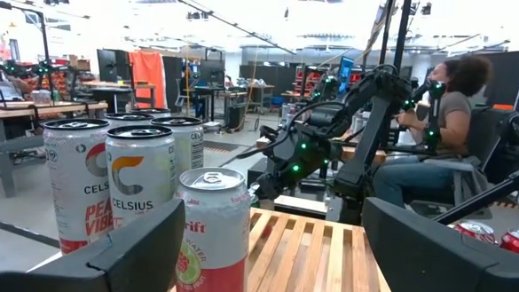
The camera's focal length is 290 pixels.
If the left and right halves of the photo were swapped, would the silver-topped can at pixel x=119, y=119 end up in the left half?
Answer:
no
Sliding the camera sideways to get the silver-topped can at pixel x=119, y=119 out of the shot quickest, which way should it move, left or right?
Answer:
right
